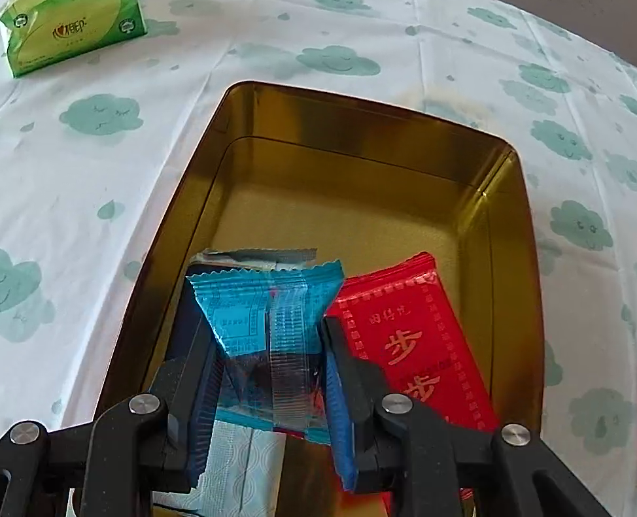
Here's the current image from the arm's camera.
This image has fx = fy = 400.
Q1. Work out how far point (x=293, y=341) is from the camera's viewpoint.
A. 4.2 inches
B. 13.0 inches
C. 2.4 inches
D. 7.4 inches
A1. A

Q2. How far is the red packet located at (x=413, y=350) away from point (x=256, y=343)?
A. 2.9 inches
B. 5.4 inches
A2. A

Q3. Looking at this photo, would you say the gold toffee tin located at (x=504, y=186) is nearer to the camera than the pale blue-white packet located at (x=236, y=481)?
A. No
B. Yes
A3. A

